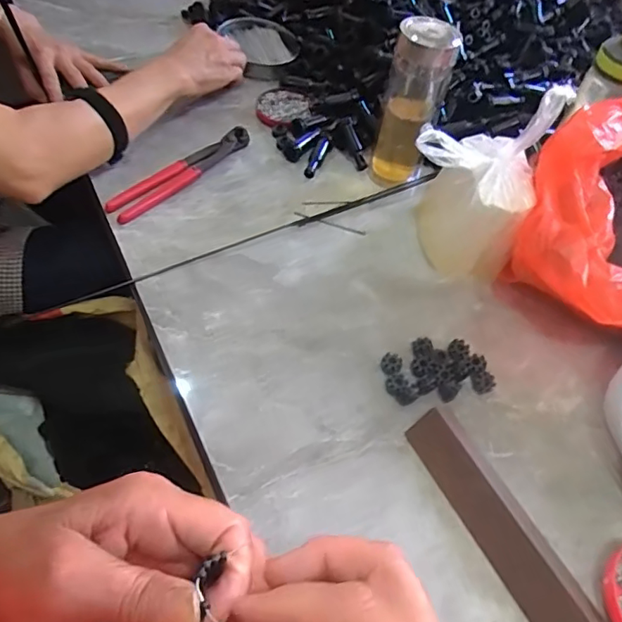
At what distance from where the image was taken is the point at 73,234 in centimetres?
70.1

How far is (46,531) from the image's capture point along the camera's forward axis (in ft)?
0.716

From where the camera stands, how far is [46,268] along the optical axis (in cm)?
69.8

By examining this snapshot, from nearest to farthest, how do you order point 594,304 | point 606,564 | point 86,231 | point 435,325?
point 606,564
point 594,304
point 435,325
point 86,231

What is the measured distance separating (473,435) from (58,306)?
21.40 inches

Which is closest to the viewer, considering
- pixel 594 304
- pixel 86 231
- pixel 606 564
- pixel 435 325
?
pixel 606 564

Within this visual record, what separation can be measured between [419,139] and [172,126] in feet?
1.129

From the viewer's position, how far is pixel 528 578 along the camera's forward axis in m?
0.385

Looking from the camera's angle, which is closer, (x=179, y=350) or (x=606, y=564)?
(x=606, y=564)

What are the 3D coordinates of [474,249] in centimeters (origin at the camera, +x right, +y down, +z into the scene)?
(16.9, -6.4, 55.2)

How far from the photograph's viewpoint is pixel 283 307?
0.531 m

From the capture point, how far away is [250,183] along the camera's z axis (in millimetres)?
639

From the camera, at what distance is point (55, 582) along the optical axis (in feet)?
0.670

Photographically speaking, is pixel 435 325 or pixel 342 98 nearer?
pixel 435 325

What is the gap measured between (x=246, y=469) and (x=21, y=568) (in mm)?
226

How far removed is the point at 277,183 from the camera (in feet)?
2.104

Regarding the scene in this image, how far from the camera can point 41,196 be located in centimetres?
54.0

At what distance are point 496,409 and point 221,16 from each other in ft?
2.290

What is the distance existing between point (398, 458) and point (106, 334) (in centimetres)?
47.4

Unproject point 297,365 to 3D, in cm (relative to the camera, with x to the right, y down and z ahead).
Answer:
(-1.3, 5.0, 48.8)

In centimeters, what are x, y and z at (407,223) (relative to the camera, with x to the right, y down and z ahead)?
(11.1, -10.0, 61.1)

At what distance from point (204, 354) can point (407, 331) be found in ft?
0.643

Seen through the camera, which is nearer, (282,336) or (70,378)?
(282,336)
